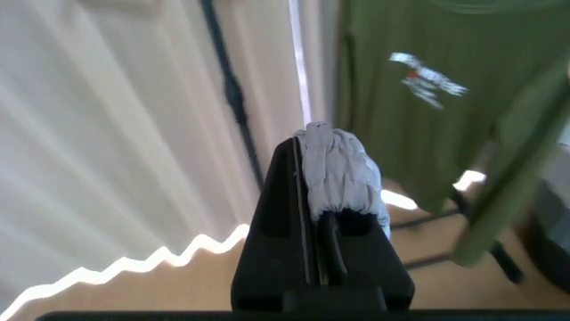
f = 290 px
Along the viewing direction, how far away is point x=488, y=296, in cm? Around 91.2 centimeters.
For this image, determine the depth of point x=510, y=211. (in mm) Around 529 millimeters.
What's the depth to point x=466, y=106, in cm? Around 49.0 centimeters.
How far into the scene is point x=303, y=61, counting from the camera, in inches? Around 25.8 inches.
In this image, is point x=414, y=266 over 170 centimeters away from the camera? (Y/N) N.
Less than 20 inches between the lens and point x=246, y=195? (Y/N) N.
